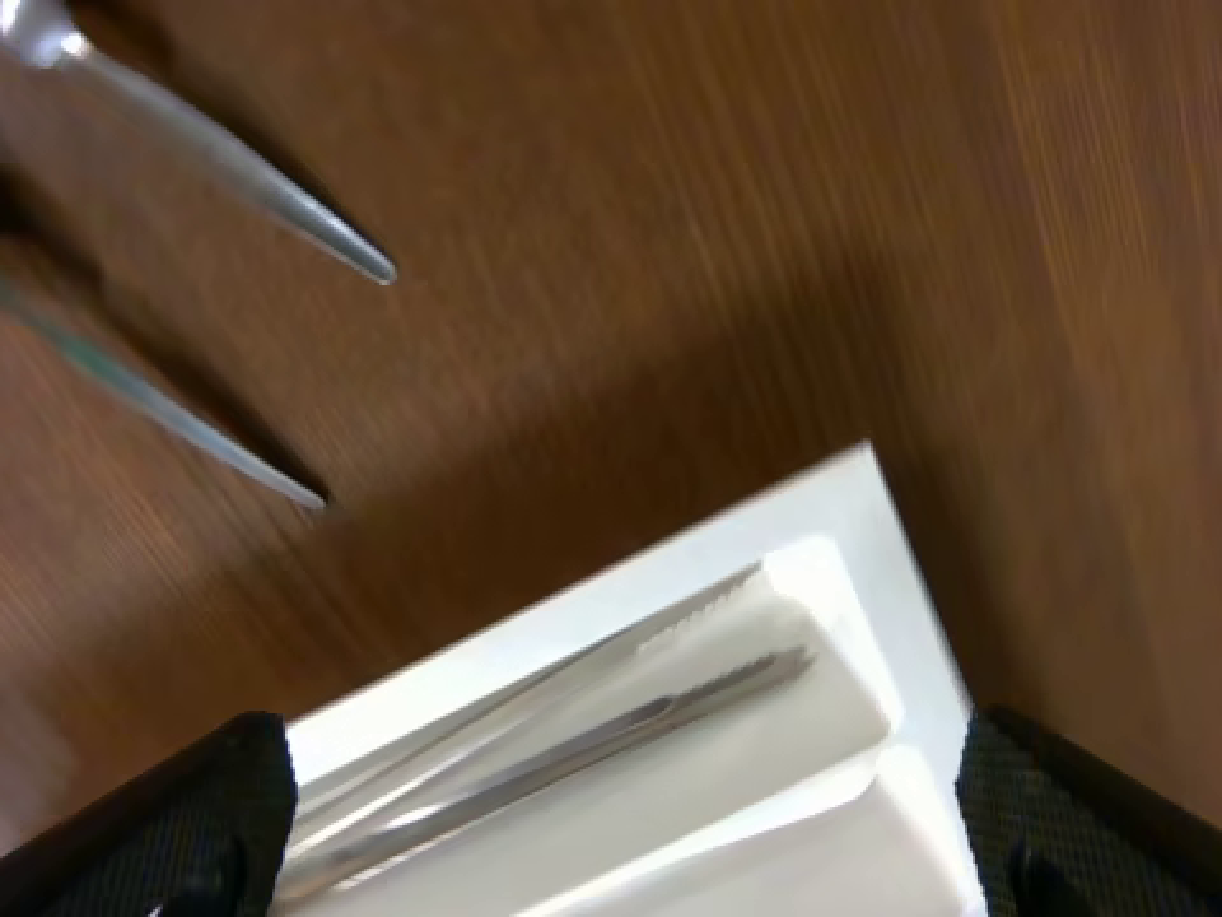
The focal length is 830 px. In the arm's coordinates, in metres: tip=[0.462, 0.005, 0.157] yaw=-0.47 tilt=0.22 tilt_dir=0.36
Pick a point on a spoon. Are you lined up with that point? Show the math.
Spoon: at (278, 194)
Spot straight below the gripper: (552, 412)
Error right in the image ≈ -0.073 m
Error up in the image ≈ 0.063 m
Image right, in the arm's axes = (cos(yaw), sin(yaw)) = (cos(-0.47), sin(-0.47)) = (0.892, -0.453)
Image up, in the arm's axes = (-sin(yaw), cos(yaw)) = (0.453, 0.892)
Move = error right × image right + error up × image up = -0.073 × (0.892, -0.453) + 0.063 × (0.453, 0.892) = (-0.037, 0.089) m
Goal = tip + move = (0.462, 0.005) + (-0.037, 0.089) = (0.425, 0.094) m
Distance to move = √((-0.037)² + 0.089²) = 0.096 m
Lined up (within 0.02 m)? 0.096 ≥ 0.02, so no
